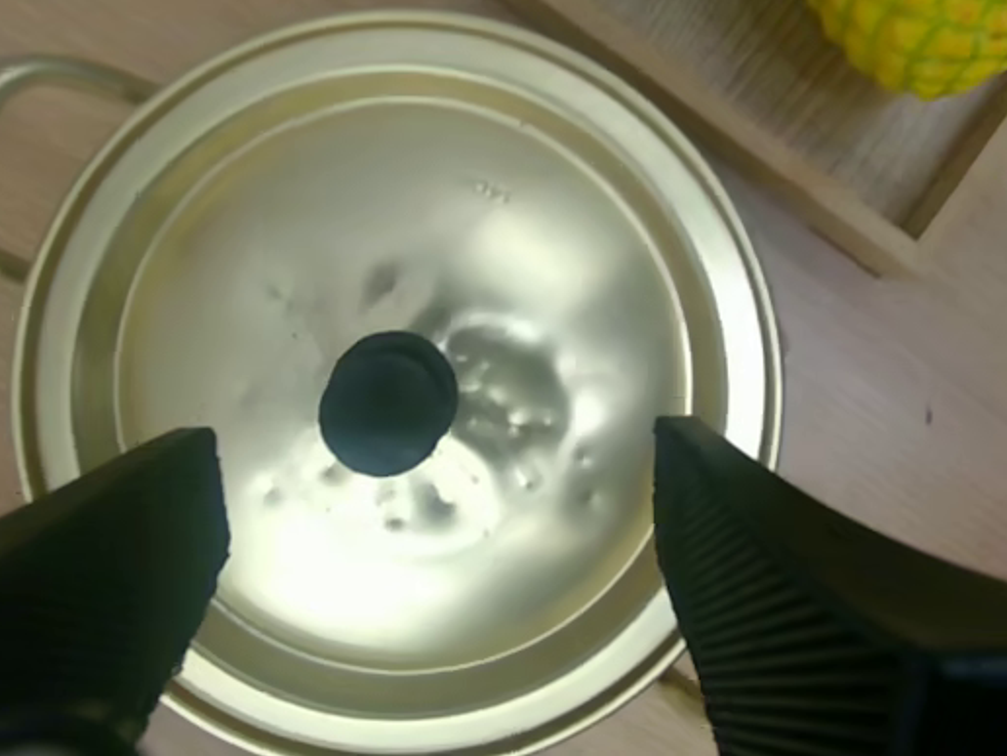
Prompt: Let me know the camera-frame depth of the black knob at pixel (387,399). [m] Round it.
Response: 0.14 metres.

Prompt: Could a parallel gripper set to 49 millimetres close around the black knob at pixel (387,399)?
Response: Yes.

